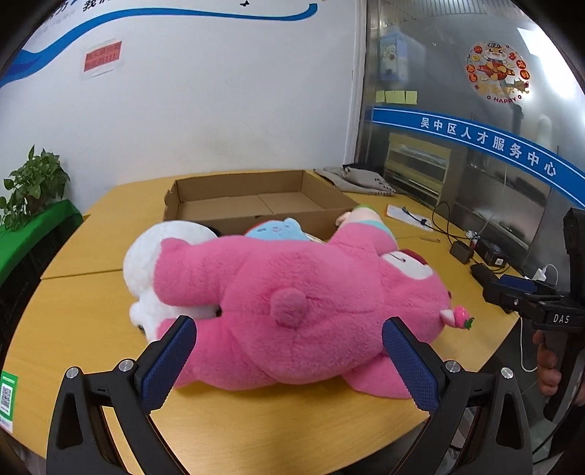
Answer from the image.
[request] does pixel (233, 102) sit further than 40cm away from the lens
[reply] yes
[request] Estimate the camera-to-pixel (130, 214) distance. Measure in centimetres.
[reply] 62
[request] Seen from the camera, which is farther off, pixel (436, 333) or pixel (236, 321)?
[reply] pixel (436, 333)
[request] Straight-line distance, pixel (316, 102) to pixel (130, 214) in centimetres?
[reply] 105
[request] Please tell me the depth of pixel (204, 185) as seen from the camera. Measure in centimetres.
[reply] 66
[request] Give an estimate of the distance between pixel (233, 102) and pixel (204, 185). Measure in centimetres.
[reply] 58
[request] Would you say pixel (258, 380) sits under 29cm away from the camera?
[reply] yes
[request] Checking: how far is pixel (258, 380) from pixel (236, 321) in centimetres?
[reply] 6
